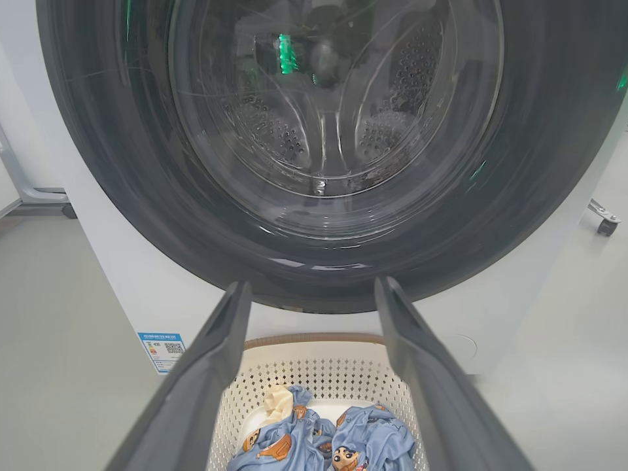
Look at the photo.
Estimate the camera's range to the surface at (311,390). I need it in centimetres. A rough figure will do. Approx. 52 cm.
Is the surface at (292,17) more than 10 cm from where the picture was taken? Yes.
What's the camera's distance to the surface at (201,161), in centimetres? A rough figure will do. Approx. 35 cm.
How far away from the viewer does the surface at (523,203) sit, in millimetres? Approx. 324 mm.
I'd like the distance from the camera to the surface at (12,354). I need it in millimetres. Approx. 607 mm.
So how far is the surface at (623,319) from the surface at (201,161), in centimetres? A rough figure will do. Approx. 94 cm.
